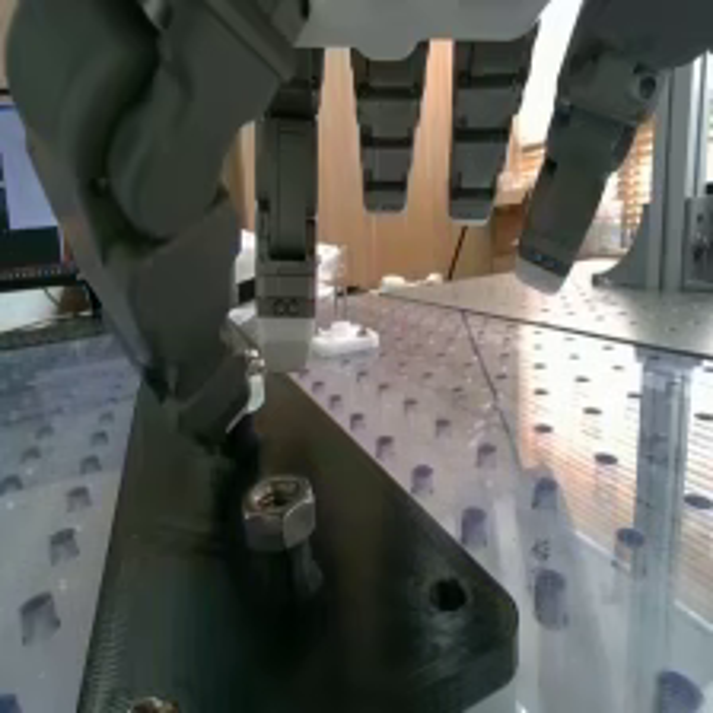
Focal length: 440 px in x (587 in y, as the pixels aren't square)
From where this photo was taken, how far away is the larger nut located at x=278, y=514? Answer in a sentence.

The larger nut located at x=278, y=514 sits 7.7 centimeters from the camera.

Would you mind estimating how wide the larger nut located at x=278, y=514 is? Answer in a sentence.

To fit around the larger nut located at x=278, y=514, the fingers should spread 1.2 centimeters.

